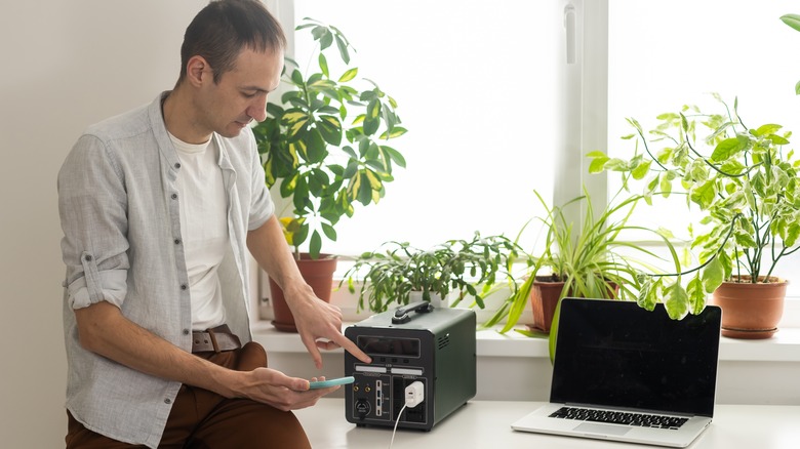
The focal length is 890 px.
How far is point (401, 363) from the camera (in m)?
2.033
